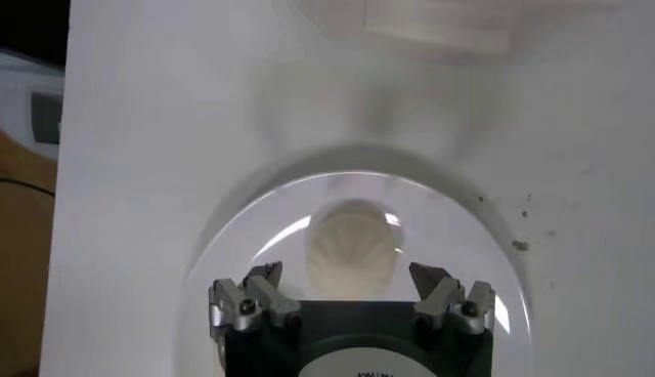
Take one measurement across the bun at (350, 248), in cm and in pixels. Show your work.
Real size ≈ 8.8 cm
Edges: (305, 248), (400, 248)
Apparent size = 400 - 305 = 95 px
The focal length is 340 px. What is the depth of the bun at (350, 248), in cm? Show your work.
Distance = focal length * real size / apparent size = 340 * 8.8 / 95 = 31.5 cm
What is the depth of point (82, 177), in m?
0.32
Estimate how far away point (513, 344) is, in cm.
30.8
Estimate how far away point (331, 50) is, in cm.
31.4
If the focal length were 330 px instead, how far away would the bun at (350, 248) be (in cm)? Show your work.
Distance = focal length * real size / apparent size = 330 * 8.8 / 95 = 30.6 cm
